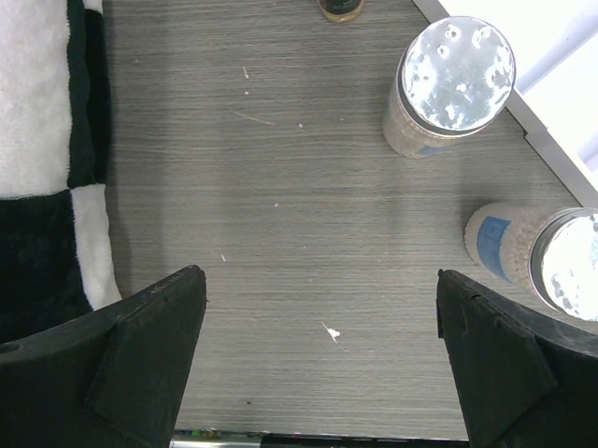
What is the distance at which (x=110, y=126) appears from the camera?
1.239 feet

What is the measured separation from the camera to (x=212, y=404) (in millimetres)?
389

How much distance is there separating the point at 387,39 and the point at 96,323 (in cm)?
32.7

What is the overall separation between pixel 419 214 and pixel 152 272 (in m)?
0.250

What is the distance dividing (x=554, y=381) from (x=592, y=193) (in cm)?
29.4

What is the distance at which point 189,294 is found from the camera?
132mm

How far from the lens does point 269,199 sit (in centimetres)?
36.4

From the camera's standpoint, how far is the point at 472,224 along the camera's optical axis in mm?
324

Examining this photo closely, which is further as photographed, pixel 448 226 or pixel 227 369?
pixel 227 369

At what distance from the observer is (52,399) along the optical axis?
0.223 ft

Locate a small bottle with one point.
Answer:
(340, 7)

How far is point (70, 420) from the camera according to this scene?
7.3 cm

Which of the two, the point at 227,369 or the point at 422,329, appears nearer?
the point at 422,329

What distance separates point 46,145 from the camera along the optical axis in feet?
0.902

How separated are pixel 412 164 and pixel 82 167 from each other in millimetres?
265

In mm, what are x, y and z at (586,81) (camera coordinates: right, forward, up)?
(236, 314, 117)

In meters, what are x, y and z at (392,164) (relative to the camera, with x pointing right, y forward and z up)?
(0.082, 0.346, 0.052)

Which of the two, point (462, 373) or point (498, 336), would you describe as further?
point (462, 373)
